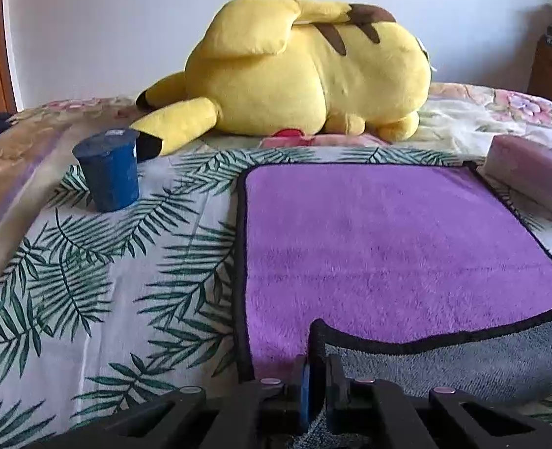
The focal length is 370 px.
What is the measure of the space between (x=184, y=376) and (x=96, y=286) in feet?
0.366

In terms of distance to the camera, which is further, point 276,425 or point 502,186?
point 502,186

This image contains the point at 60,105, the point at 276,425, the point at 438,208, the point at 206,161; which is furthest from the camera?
the point at 60,105

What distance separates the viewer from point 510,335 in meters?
0.188

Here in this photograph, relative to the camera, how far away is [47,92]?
53.43 inches

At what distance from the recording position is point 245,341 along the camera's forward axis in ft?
0.641

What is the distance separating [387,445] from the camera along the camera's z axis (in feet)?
0.204

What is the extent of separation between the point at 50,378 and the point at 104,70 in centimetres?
152.2

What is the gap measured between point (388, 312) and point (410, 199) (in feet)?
0.502

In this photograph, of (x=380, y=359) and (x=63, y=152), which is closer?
(x=380, y=359)

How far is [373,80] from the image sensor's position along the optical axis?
0.497 meters

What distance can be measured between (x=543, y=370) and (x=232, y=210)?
0.271 meters

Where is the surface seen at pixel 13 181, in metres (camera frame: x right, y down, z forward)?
(-0.353, -0.071, 0.395)

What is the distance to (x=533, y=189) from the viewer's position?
0.359 metres

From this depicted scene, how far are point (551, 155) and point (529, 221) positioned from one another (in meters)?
0.099

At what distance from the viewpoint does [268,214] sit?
0.310m

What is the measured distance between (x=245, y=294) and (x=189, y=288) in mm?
42

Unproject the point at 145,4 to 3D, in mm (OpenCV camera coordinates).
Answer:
(-543, -898, 1215)

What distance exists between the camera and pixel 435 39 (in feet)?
4.424

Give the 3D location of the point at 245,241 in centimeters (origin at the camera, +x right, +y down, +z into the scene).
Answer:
(-2.3, 1.3, 27.6)

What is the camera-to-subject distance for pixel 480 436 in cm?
5.7

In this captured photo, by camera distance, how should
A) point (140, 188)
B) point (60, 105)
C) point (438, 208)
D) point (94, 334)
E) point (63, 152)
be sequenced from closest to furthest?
point (94, 334), point (438, 208), point (140, 188), point (63, 152), point (60, 105)

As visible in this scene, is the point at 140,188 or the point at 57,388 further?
the point at 140,188
